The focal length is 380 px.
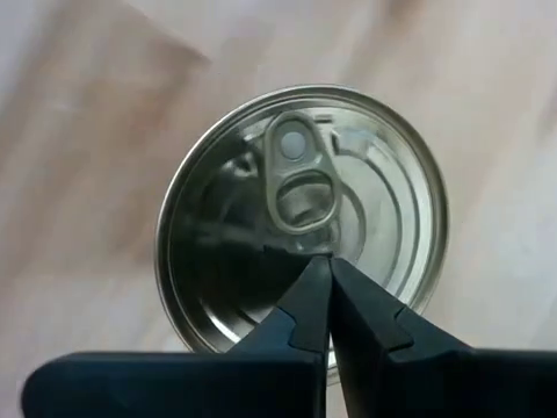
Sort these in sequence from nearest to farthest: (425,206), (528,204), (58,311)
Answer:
1. (58,311)
2. (425,206)
3. (528,204)

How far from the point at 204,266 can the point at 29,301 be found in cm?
5.7

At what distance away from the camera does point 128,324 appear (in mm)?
138

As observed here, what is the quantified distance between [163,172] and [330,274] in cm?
7.0

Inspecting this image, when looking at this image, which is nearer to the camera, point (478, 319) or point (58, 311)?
point (58, 311)

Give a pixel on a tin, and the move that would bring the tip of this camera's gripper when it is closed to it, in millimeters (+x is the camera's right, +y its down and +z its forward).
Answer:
(299, 232), offset (-8, -11, 26)

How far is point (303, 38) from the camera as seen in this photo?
13.2cm

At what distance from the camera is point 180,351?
0.475 ft

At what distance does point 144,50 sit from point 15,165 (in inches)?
2.06

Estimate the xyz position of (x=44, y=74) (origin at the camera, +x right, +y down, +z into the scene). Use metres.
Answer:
(-0.069, -0.039, 0.113)

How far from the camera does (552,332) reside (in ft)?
0.689

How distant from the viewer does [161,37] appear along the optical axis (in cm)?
12.0

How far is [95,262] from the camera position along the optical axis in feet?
0.425

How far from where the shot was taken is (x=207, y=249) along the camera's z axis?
0.436ft

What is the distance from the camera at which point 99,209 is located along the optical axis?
126mm

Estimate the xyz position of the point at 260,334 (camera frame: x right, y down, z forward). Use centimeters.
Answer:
(-0.3, 2.1, 6.3)

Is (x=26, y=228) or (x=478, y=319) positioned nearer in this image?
(x=26, y=228)

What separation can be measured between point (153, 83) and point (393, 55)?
0.089 m
